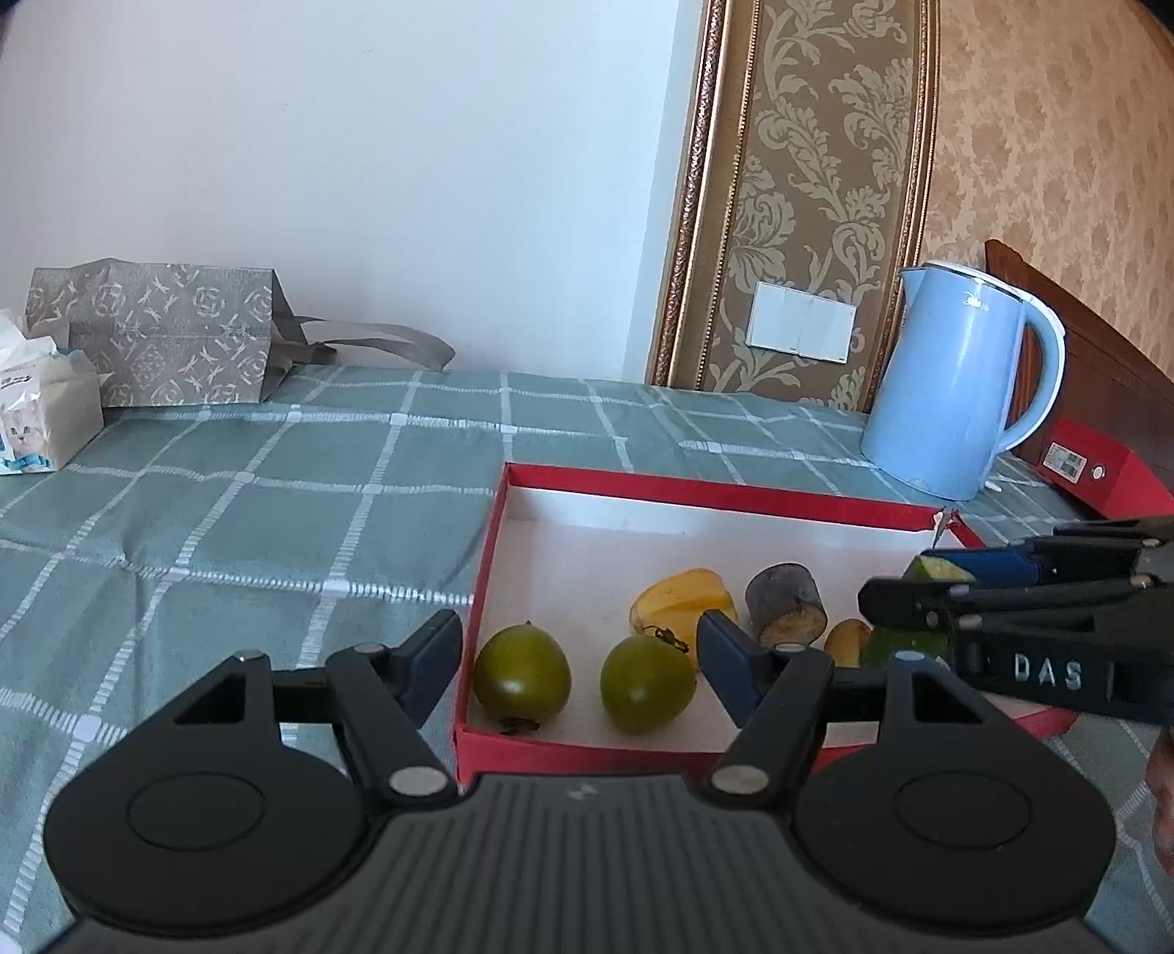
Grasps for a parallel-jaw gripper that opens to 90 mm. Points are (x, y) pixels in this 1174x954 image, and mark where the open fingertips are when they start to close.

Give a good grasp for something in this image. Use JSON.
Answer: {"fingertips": [[575, 655], [712, 755]]}

